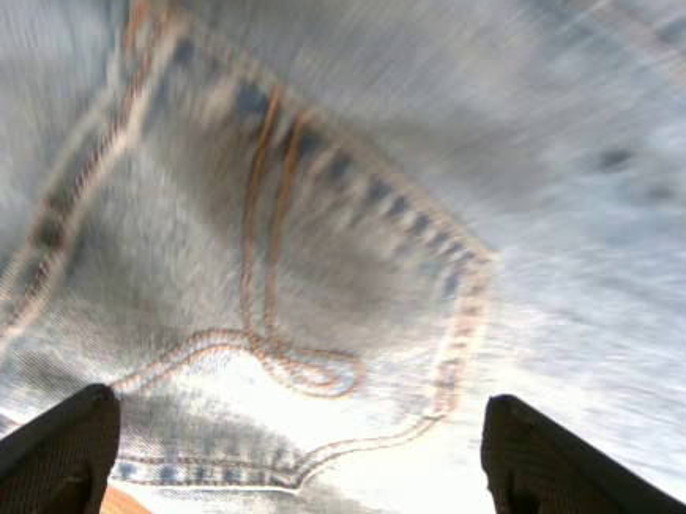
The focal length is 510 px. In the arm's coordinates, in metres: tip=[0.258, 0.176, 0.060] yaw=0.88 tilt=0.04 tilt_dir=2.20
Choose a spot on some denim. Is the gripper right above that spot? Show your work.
Denim: at (322, 191)
Going straight down, the gripper lands at: (299, 246)
Error right in the image: about 0.007 m
Error up in the image: about 0.019 m
Image right, in the arm's axes = (cos(yaw), sin(yaw)) = (cos(0.88), sin(0.88)) = (0.637, 0.771)
Image up, in the arm's axes = (-sin(yaw), cos(yaw)) = (-0.771, 0.637)
Move = error right * image right + error up * image up = 0.007 * (0.637, 0.771) + 0.019 * (-0.771, 0.637) = (-0.010, 0.017) m
Target = tip + move = (0.258, 0.176) + (-0.010, 0.017) = (0.248, 0.193) m
Length of the move = sqrt((-0.010)^2 + 0.017^2) = 0.01972 m
Lined up (within 0.02 m)? 0.01972 < 0.02, so yes
